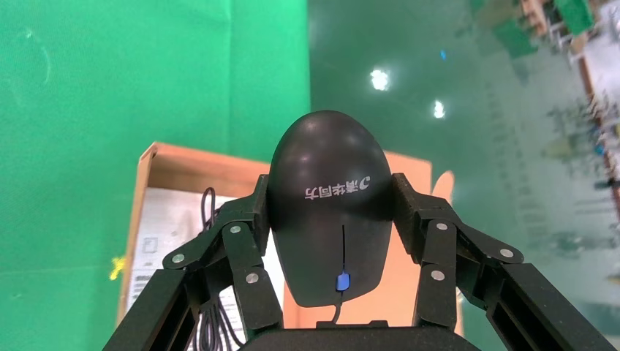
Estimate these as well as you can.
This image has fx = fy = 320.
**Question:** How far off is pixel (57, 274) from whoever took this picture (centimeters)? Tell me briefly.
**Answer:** The estimated depth of pixel (57, 274) from the camera is 22.7cm.

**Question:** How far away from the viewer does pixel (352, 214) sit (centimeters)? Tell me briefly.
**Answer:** The estimated depth of pixel (352, 214) from the camera is 13.4cm.

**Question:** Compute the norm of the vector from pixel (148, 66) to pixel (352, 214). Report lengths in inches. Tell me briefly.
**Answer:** The straight-line distance between pixel (148, 66) and pixel (352, 214) is 10.5in.

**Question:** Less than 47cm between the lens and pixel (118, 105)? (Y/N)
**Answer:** Y

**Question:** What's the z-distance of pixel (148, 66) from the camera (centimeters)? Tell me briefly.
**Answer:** Pixel (148, 66) has a depth from the camera of 29.8cm.

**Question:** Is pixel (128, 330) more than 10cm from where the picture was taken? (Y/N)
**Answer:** N

